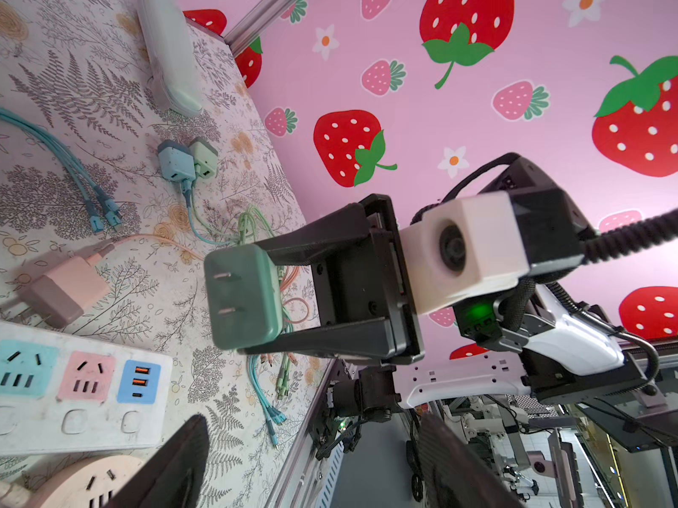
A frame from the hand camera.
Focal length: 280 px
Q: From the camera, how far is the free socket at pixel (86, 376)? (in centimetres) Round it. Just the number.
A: 21
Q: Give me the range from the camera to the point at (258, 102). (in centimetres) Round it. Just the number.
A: 76
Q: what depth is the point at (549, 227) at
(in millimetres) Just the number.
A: 111
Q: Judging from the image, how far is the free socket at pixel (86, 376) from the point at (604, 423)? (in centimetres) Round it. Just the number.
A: 84
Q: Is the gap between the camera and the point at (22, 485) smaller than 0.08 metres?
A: no
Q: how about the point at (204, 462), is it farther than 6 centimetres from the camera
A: yes
